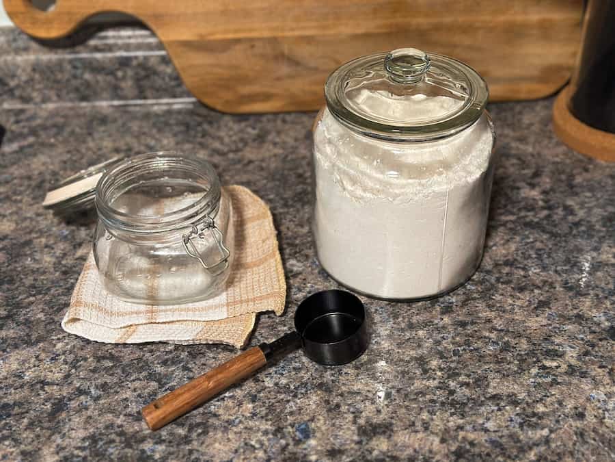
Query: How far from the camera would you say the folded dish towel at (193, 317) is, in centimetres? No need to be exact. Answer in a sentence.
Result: In camera coordinates, the folded dish towel at (193, 317) has a depth of 94 centimetres.
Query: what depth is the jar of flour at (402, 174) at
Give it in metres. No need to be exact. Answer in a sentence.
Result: The jar of flour at (402, 174) sits 0.89 metres from the camera.
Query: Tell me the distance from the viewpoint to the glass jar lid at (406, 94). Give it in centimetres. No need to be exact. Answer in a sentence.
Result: Relative to the camera, the glass jar lid at (406, 94) sits at a depth of 90 centimetres.
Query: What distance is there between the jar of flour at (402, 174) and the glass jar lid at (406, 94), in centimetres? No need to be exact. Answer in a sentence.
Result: From the jar of flour at (402, 174) to the glass jar lid at (406, 94) it is 7 centimetres.
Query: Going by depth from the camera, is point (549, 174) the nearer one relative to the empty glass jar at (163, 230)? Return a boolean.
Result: false
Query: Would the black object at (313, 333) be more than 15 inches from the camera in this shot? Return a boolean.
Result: true
